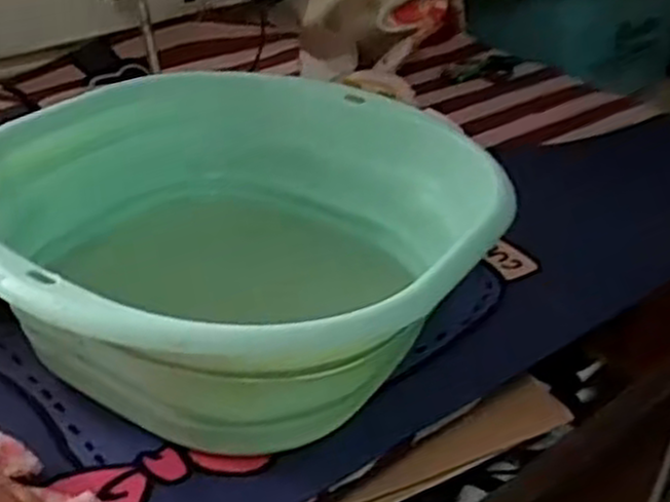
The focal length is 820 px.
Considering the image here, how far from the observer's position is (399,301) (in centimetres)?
41.7

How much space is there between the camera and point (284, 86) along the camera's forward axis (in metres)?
0.644

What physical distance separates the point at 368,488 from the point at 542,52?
0.790 meters

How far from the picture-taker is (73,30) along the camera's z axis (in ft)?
2.672

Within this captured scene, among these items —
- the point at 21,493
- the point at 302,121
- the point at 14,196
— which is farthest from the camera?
the point at 302,121

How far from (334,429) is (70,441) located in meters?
0.156

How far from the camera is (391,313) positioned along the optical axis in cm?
41.5

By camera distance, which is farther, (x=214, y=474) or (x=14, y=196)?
(x=14, y=196)

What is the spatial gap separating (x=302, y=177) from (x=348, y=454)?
24.4 cm

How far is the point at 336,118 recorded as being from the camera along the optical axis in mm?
630

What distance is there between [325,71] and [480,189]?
0.474m

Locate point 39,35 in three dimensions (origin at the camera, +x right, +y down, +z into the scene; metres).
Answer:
(-0.299, -0.220, 0.801)

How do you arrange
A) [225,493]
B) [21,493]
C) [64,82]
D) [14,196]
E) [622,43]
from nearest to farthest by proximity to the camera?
[21,493], [225,493], [14,196], [64,82], [622,43]

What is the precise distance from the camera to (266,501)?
1.507 feet

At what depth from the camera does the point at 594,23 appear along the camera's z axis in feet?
3.520

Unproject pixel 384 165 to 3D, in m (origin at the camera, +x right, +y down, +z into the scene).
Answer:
(0.035, -0.062, 0.609)

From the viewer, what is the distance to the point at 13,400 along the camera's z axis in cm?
49.0

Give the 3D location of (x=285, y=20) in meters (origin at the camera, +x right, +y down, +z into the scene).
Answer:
(-0.069, -0.319, 1.132)

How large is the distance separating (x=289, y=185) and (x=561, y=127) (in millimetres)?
374

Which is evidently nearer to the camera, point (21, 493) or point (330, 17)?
point (21, 493)

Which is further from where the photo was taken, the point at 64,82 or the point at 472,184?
the point at 64,82

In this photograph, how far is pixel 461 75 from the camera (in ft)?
3.357

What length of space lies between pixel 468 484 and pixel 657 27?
68.7 cm
